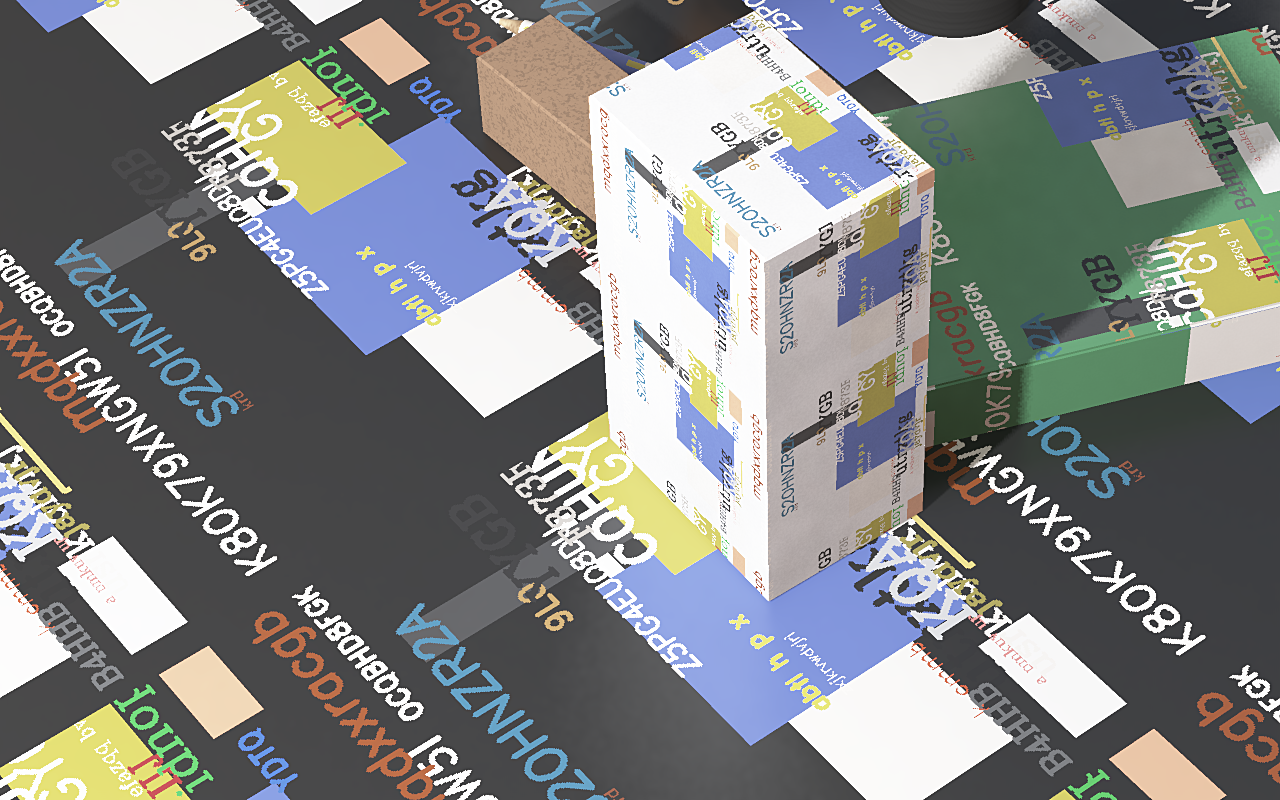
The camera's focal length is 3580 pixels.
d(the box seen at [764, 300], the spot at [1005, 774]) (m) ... 0.18
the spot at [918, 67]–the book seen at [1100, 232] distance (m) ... 0.13
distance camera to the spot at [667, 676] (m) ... 1.15
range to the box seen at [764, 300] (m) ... 1.06
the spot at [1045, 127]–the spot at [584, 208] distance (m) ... 0.17
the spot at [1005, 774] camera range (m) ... 1.12
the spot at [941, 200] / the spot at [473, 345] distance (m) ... 0.17
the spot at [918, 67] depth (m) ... 1.34
